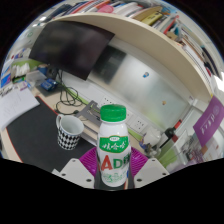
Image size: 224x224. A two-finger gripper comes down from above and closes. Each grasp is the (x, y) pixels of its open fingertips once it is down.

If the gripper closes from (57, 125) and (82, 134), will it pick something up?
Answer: Yes

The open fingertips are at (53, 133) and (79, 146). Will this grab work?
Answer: No

